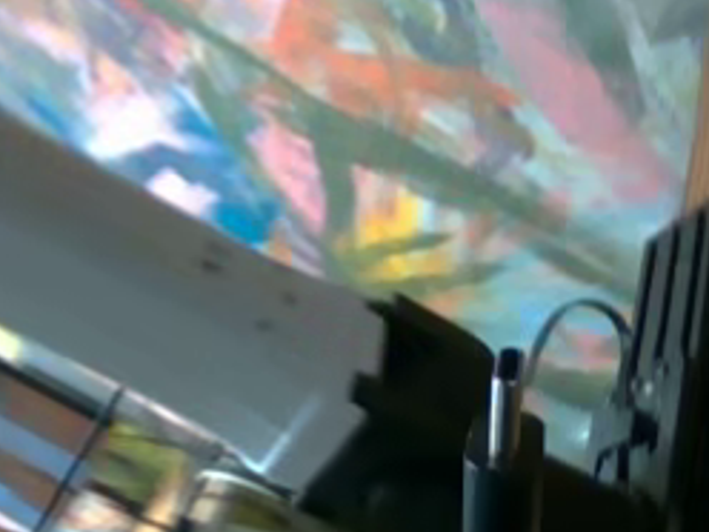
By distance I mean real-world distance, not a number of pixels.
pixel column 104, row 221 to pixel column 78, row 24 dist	0.916 m
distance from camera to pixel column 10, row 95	1.302 m
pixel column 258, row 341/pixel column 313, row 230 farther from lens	pixel column 313, row 230
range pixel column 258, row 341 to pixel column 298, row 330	0.017 m
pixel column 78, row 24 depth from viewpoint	1.146 m
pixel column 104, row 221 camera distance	0.303 m
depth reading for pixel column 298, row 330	0.321 m
